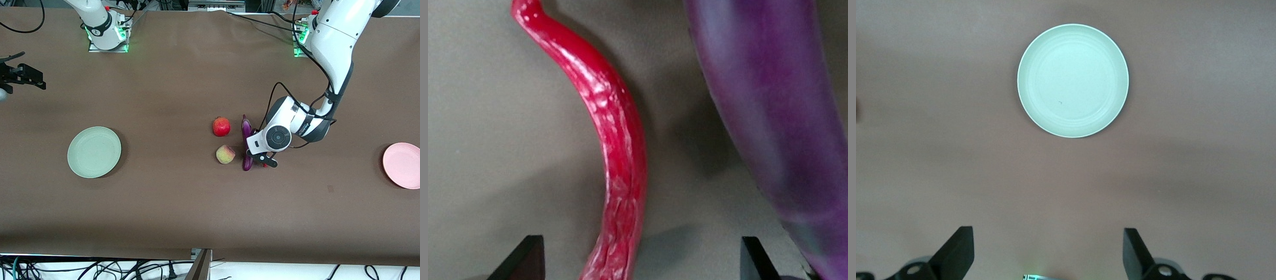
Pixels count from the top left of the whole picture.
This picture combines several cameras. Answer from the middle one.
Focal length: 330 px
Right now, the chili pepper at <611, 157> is 5.3 centimetres from the gripper tips.
